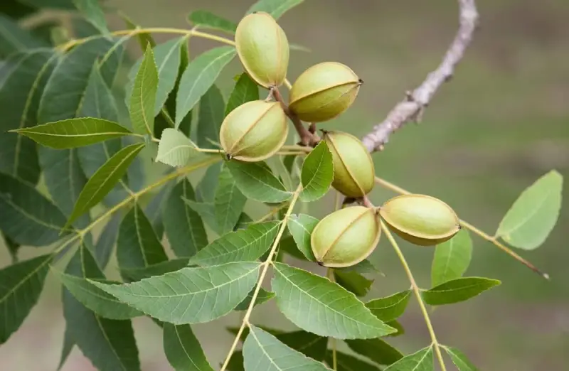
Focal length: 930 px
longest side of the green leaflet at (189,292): 7.9 centimeters
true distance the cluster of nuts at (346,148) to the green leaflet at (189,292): 12.0 centimeters
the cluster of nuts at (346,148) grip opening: 7.6 centimeters
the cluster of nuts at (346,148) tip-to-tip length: 14.9 centimeters
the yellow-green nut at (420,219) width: 2.6 centimeters
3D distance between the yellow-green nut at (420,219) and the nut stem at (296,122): 8.8 centimeters
